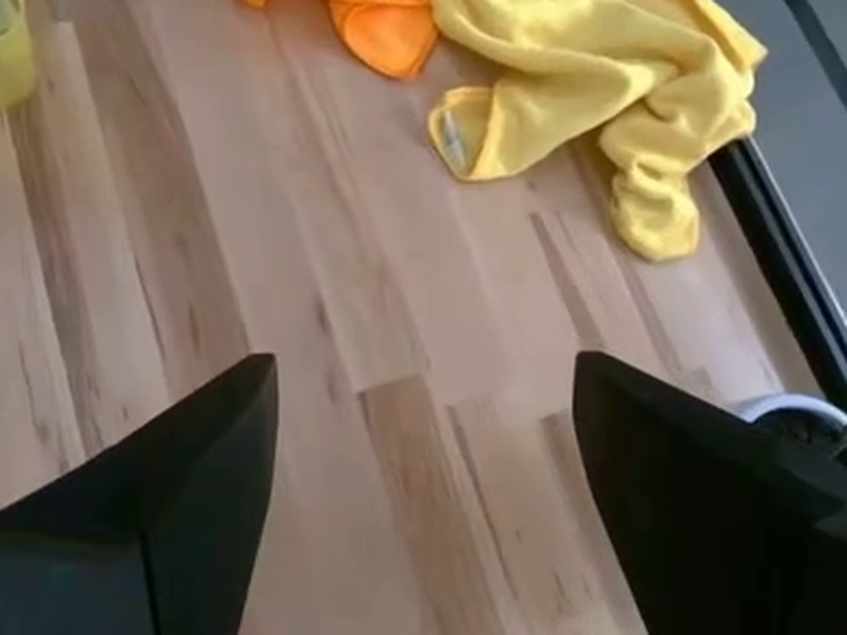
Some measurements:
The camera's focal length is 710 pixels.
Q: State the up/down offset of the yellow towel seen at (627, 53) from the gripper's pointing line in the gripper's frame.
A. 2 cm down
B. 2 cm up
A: B. 2 cm up
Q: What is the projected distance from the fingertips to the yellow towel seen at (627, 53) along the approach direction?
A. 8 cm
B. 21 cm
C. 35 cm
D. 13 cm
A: C. 35 cm
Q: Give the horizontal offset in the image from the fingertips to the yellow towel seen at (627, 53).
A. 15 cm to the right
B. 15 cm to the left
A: A. 15 cm to the right
